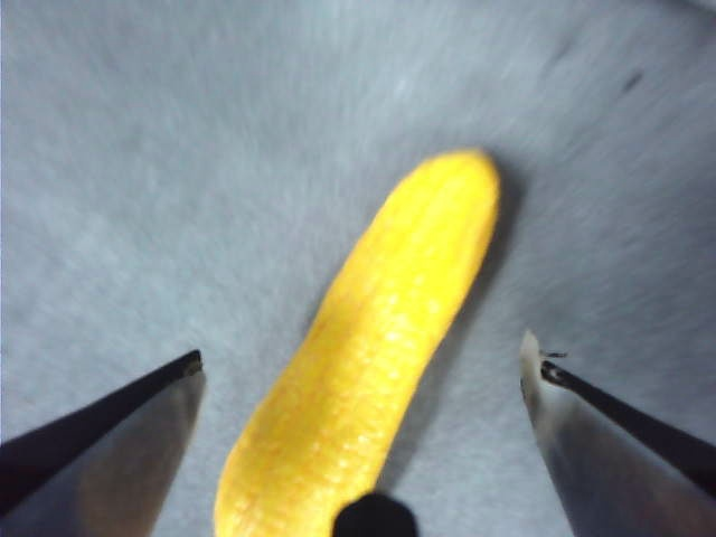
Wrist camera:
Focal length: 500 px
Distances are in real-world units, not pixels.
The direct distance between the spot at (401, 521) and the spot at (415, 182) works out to 9.5 centimeters.
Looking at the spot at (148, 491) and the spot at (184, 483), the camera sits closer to the spot at (148, 491).
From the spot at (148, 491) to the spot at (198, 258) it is 9.0 centimeters.
